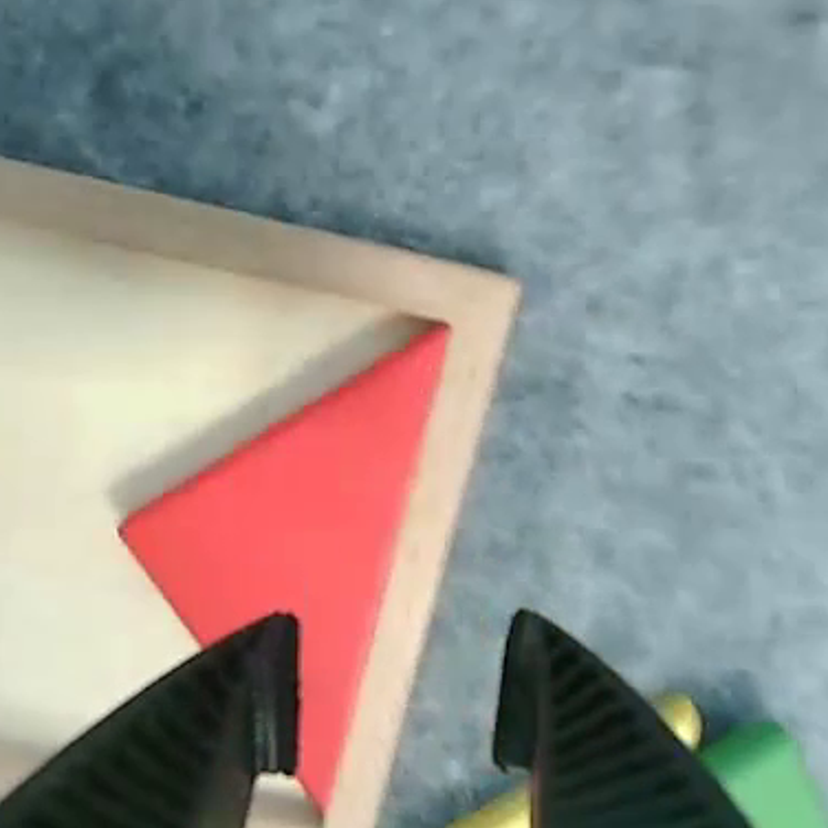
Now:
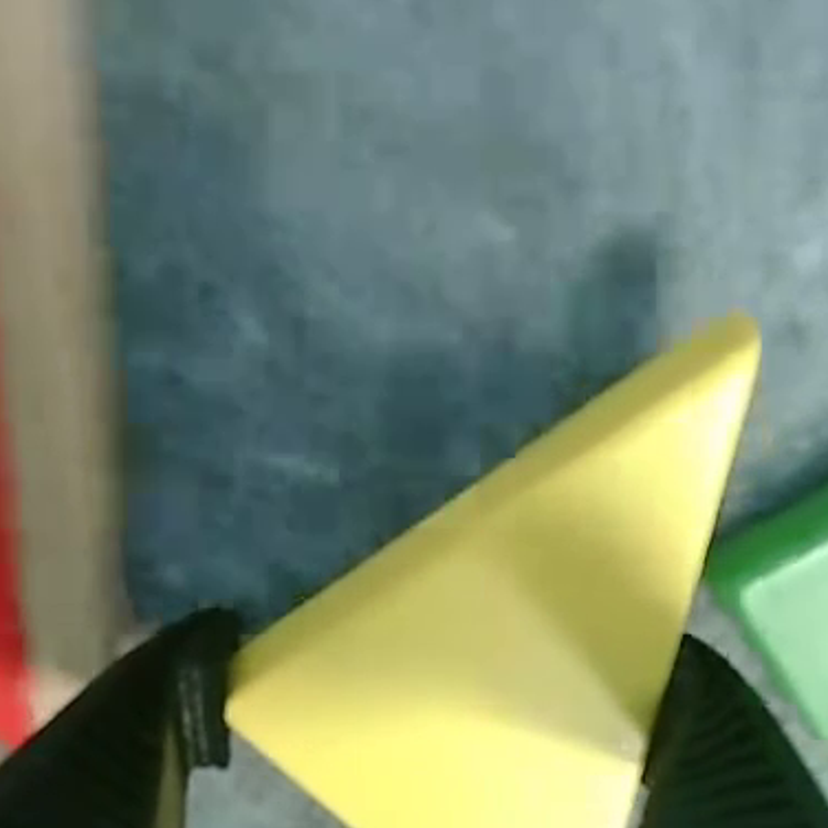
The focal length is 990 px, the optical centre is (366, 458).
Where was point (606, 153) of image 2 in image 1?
[727, 502]
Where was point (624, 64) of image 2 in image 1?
[743, 459]
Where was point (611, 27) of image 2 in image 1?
[738, 440]
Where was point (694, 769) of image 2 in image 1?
on the gripper
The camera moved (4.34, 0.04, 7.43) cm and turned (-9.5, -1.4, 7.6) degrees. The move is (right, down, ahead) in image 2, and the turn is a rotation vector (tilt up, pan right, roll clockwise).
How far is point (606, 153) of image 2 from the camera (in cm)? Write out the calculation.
In image 1: (727, 502)
Lens distortion: small
With the camera's turn undone = (727, 502) rotated by (9.5, 1.4, -7.6) degrees = (750, 286)
Shift in x = 750 - 606 = 144 px
Pixels from centre = 750 - 366 = 384 px
Depth = (focal length * move right - pixels from centre * move ahead) / shift = (990 * 4.34 - 384 * 7.43) / 144 = (4296.6 - 2853.12) / 144 = 1443.48 / 144 = 10.0 cm
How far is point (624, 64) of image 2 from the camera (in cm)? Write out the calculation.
In image 1: (743, 459)
Lens distortion: small
With the camera's turn undone = (743, 459) rotated by (9.5, 1.4, -7.6) degrees = (764, 240)
Shift in y = 240 - 64 = 176 px
Pixels from centre = 240 - 458 = -218 px
Depth = (focal length * move down - pixels from centre * move ahead) / shift = (990 * 0.04 - (-218) * 7.43) / 176 = (39.6 - (-1619.74)) / 176 = 1659.34 / 176 = 9.4 cm
